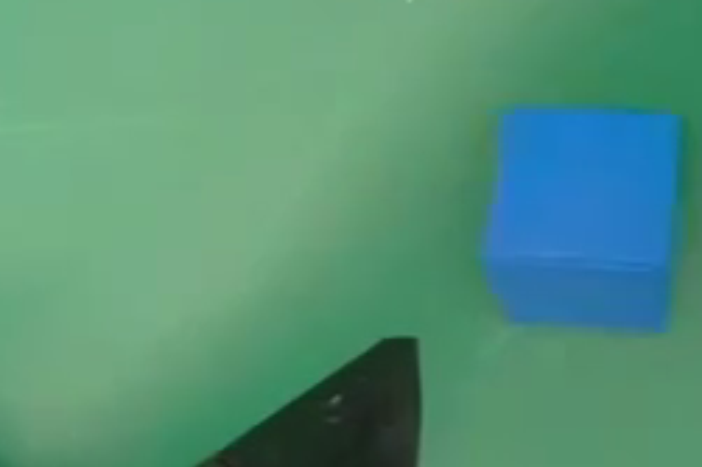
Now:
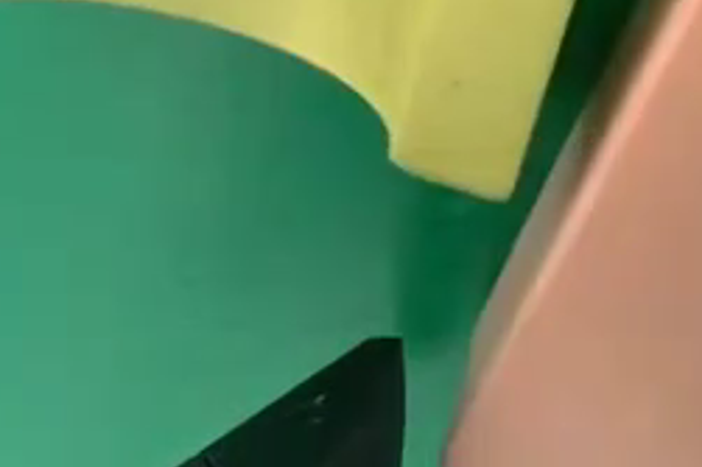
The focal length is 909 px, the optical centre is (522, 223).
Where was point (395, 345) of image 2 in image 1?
on the gripper
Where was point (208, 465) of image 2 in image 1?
on the gripper
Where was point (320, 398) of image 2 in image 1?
on the gripper
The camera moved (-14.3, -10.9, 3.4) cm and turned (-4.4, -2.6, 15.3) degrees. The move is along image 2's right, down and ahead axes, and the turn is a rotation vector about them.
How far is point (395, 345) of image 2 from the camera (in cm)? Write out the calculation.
In image 1: it moves with the camera, so can't triangulate
Estimated depth ≈ 10.0 cm
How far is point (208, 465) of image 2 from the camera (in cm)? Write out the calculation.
In image 1: it moves with the camera, so can't triangulate
Estimated depth ≈ 7.1 cm
